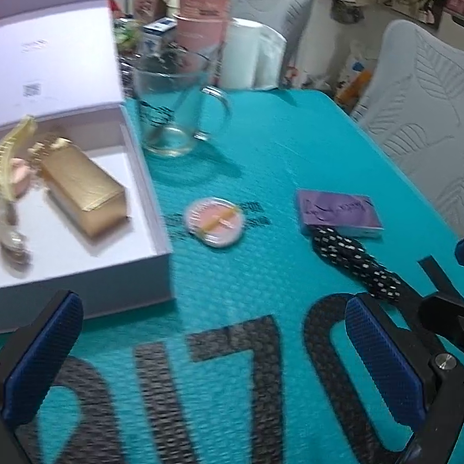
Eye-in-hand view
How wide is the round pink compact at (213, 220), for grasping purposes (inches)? 2.2 inches.
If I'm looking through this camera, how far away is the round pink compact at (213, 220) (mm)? 293 millimeters.
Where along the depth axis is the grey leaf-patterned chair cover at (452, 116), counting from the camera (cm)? 38.7 centimeters.
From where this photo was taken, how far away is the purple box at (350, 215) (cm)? 30.1 centimeters.
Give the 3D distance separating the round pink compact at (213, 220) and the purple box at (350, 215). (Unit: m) 0.138 meters.
